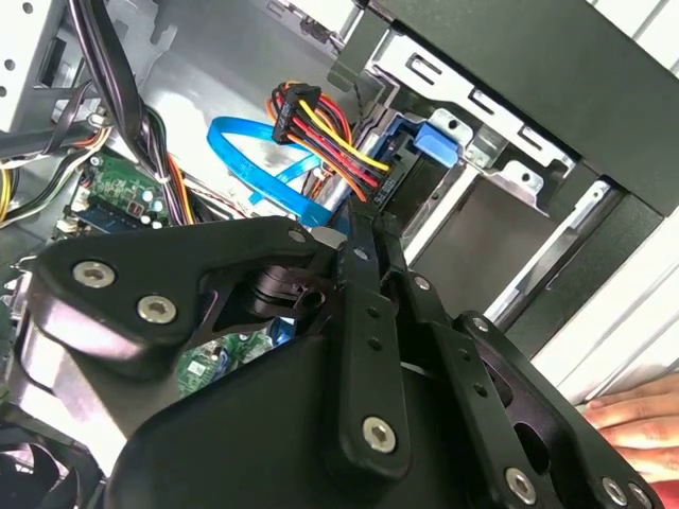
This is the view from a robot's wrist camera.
> how much farther is the blue bracket seen at column 435, row 144 compared to the surface at column 361, row 427
(A) 4.3 cm (B) 8.9 cm
(B)
> How far is the surface at column 249, row 79 from the blue bracket seen at column 435, row 144?
(A) 19.2 cm (B) 10.8 cm
(A)
> the depth at the surface at column 249, row 79?
(A) 48.7 cm (B) 79.8 cm (C) 29.7 cm (D) 130.8 cm
(C)
> Which lies at the greater depth: the surface at column 195, row 169 or the surface at column 628, row 164?
(A) the surface at column 195, row 169 (B) the surface at column 628, row 164
(A)
> What depth does the camera see the surface at column 584, row 58 at?
(A) 9.0 cm (B) 19.7 cm (C) 13.3 cm
(C)
> The surface at column 169, row 42 is how far from the camera?
(A) 83.5 cm (B) 23.5 cm (C) 35.8 cm (D) 54.7 cm
(B)
> Along the viewing direction, how far away is the surface at column 66, row 211?
(A) 53.6 cm (B) 8.7 cm (C) 29.3 cm (D) 16.0 cm
(C)
